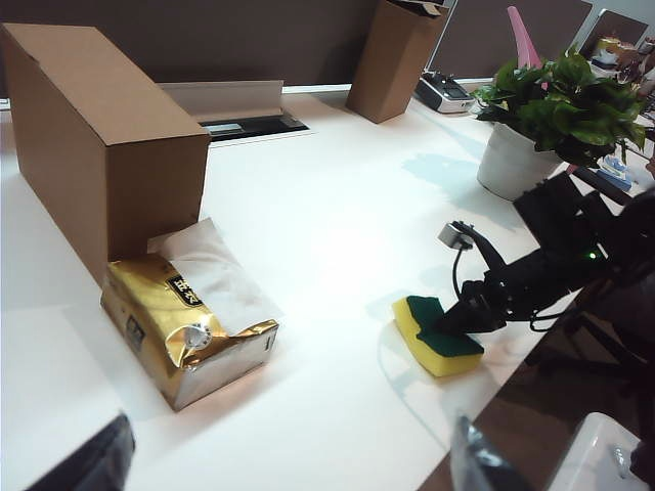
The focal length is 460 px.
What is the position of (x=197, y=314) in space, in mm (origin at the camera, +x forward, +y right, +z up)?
(393, -118, -57)

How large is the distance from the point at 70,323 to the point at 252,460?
0.676ft

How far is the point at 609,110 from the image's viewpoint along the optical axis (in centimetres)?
77.2

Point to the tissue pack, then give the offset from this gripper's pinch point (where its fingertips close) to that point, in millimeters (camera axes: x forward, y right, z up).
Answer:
(188, 326), offset (289, -112, -28)

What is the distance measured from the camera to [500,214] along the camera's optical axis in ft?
2.942

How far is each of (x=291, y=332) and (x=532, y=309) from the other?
0.258 metres

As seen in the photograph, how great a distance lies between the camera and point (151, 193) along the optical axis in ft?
1.342

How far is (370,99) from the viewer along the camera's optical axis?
105.2cm

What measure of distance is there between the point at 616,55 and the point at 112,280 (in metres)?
2.249

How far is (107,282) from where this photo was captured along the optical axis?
1.381 ft

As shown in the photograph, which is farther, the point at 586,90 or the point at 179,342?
the point at 586,90

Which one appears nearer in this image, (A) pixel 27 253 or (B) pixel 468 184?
(A) pixel 27 253

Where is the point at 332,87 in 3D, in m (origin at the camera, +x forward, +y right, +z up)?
(1.122, -0.010, 0.385)

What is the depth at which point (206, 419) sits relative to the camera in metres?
0.392

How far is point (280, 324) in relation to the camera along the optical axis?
50.0 centimetres

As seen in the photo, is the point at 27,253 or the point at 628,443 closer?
the point at 27,253

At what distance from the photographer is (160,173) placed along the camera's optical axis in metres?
0.401

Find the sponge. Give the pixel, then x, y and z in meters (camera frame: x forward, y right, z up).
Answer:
[438, 336], at (0.529, 0.116, -0.102)

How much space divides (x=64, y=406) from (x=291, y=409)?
0.182 m
